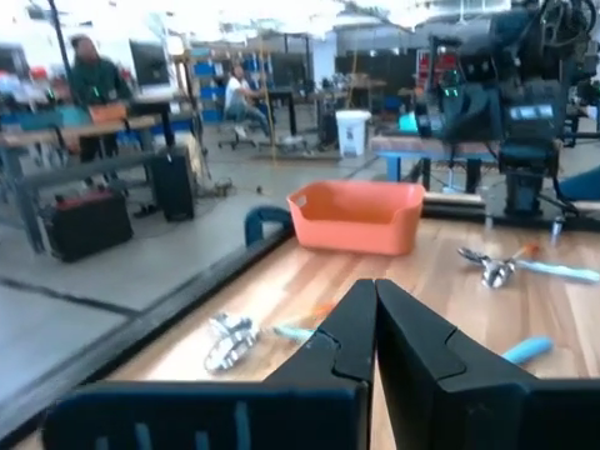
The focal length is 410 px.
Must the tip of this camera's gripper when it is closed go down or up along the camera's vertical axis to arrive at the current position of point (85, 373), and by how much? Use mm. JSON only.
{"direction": "down", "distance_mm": 112}

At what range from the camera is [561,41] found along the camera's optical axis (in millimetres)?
443

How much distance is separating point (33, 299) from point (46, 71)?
2509 mm

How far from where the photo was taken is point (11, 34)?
12.518 feet

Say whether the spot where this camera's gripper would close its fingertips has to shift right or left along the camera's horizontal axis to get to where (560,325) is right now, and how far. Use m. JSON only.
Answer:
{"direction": "right", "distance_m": 0.251}

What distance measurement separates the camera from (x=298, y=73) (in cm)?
500.7

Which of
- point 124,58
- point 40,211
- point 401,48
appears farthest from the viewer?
point 401,48

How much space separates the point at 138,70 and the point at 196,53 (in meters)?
1.239

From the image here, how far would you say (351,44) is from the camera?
4808mm

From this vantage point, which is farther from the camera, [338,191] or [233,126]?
[233,126]

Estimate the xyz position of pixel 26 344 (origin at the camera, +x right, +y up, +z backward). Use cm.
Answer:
(-128.2, -56.5, -202.3)

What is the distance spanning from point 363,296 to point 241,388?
0.195 ft

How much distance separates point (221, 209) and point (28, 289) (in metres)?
1.677

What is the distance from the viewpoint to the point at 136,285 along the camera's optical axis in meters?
2.520

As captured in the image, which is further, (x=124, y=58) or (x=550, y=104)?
(x=124, y=58)

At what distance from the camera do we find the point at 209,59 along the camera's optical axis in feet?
16.572

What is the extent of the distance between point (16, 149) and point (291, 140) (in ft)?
9.566

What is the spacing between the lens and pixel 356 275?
1.776ft

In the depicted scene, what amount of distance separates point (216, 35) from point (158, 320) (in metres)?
5.166

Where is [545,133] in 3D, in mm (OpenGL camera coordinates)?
(266, 100, -414)

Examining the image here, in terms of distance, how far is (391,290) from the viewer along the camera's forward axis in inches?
3.73

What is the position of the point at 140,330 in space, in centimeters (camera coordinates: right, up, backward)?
(-16.4, -11.0, -43.6)

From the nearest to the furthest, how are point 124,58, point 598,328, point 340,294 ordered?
point 598,328
point 340,294
point 124,58

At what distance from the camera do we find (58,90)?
3930 millimetres

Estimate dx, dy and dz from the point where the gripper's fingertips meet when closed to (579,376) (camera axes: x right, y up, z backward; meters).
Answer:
(0.222, -0.112, -0.218)

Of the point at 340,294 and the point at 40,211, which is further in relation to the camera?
the point at 40,211

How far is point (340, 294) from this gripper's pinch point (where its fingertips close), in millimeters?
397
